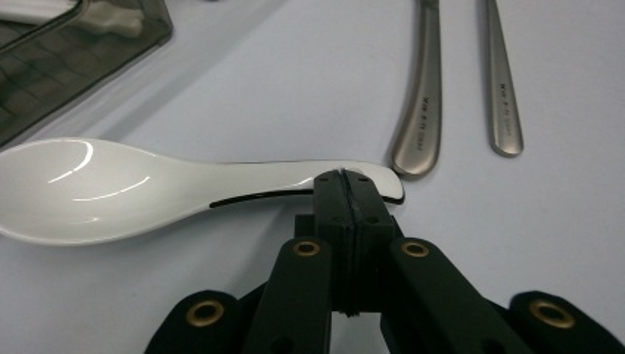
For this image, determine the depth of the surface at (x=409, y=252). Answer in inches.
About 2.7 inches
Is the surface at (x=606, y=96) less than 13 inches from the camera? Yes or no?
Yes
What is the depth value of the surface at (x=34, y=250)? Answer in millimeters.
About 108 millimeters
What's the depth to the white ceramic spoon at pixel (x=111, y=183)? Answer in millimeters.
About 109 millimeters
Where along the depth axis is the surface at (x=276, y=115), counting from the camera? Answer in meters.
About 0.140 meters
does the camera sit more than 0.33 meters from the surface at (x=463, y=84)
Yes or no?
No
